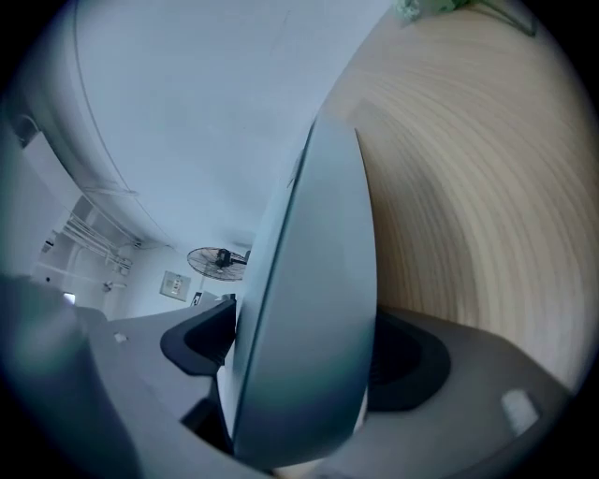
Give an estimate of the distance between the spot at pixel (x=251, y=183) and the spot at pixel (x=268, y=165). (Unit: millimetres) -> About 180 mm
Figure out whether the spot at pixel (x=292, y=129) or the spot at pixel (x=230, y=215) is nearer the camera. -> The spot at pixel (x=292, y=129)
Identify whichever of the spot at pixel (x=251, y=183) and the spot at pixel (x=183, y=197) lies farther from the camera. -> The spot at pixel (x=183, y=197)
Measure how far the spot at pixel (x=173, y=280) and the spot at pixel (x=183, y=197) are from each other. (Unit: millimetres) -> About 2491 mm
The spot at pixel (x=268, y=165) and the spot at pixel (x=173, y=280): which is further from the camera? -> The spot at pixel (x=173, y=280)
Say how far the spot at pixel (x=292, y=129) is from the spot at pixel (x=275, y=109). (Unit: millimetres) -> About 98 mm
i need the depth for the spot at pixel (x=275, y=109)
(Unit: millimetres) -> About 401 mm
